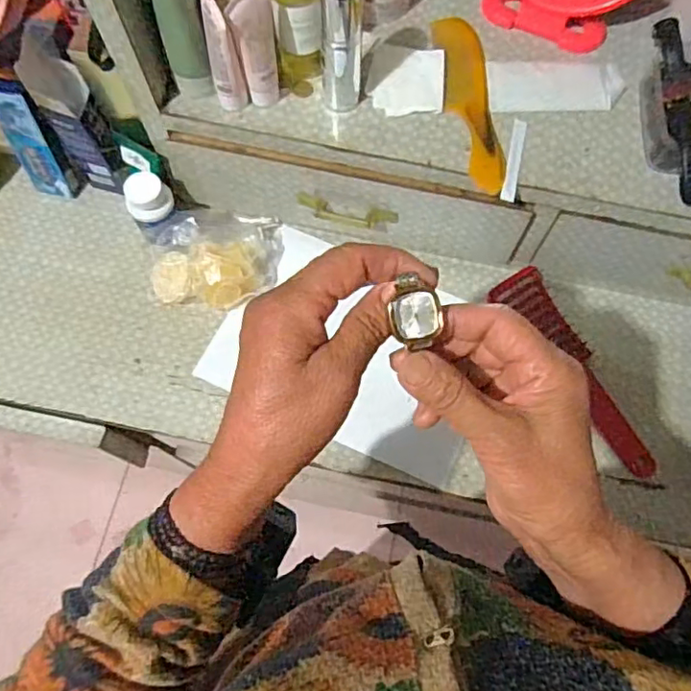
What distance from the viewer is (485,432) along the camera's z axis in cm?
27.4

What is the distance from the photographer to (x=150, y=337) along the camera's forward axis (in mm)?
670

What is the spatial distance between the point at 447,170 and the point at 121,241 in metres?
0.390

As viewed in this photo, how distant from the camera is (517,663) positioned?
0.836 feet

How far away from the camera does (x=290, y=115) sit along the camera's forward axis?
572mm

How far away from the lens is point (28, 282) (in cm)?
69.2

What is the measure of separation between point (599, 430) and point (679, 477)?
0.316 ft

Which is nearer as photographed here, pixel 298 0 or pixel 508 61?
pixel 298 0

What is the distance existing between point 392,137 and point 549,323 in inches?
10.20

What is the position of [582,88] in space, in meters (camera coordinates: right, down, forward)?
(0.235, -0.253, 0.577)

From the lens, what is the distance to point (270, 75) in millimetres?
542

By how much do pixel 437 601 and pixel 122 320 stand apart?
510 mm

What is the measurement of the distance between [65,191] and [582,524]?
2.225 feet

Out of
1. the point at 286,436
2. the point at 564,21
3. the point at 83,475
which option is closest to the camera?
the point at 286,436

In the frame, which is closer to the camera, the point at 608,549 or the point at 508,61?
the point at 608,549

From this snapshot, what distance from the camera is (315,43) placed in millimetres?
539

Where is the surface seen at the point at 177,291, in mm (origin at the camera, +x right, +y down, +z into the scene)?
(-186, -61, 673)

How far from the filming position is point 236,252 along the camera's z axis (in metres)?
0.657

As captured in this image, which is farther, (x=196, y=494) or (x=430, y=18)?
(x=430, y=18)

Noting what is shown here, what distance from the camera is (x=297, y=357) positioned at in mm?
262

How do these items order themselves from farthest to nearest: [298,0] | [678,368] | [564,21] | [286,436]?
[678,368]
[564,21]
[298,0]
[286,436]

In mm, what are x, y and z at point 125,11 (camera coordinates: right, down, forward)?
(-171, -263, 476)

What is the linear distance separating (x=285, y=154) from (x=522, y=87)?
24.2 centimetres
